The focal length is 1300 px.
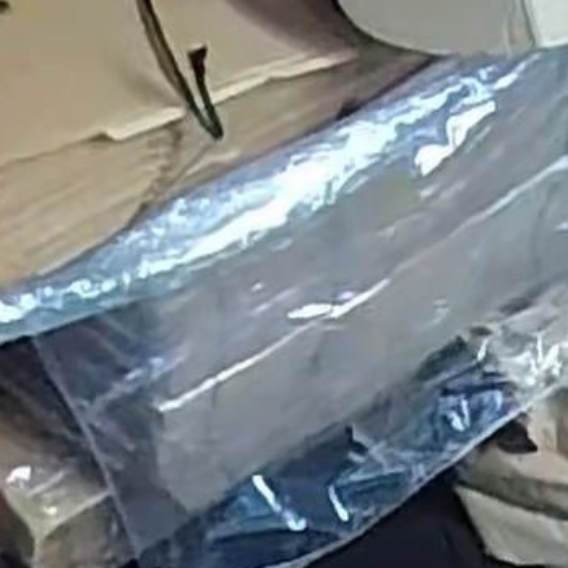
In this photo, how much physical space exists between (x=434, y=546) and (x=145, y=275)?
469mm

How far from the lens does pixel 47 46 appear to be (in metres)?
0.477

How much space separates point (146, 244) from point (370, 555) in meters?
0.469

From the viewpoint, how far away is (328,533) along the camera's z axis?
59.8 cm

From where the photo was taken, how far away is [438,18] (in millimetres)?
445

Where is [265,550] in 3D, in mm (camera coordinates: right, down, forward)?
(-9, 123, 591)

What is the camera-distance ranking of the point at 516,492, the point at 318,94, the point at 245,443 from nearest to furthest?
the point at 318,94, the point at 245,443, the point at 516,492

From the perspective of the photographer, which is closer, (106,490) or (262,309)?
(262,309)

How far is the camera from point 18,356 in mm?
648

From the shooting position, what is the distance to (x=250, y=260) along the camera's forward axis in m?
0.509

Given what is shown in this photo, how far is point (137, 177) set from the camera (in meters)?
0.480

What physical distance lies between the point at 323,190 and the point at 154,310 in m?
0.080

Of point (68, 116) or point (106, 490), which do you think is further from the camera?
point (106, 490)

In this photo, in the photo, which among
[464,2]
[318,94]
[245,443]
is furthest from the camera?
[245,443]

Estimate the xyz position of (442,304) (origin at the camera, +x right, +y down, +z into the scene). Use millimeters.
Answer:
(82, 11, 671)

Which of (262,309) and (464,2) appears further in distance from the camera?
(262,309)

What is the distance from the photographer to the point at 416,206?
0.534 meters

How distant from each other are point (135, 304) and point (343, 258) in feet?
0.381

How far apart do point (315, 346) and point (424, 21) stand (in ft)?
0.674

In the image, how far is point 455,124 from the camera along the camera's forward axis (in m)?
0.516

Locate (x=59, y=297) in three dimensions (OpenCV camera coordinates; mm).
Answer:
(-78, 5, 457)

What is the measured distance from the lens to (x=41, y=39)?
0.478m

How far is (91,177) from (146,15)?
66mm
